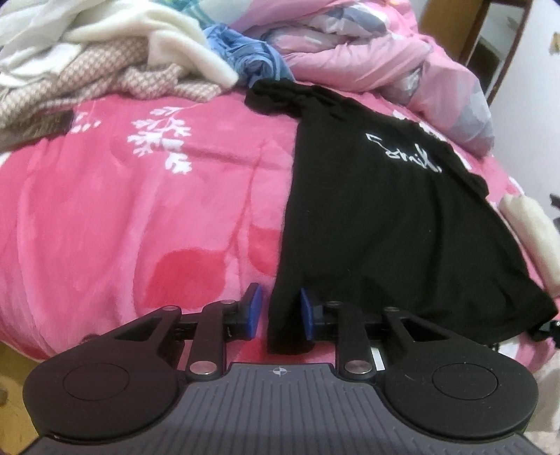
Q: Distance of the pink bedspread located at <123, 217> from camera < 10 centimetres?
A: no
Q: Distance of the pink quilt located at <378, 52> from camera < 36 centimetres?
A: no
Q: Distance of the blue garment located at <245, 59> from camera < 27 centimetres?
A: no
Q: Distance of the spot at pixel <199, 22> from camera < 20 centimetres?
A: no
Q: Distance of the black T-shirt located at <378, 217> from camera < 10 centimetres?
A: no
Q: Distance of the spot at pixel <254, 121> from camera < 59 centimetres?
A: yes
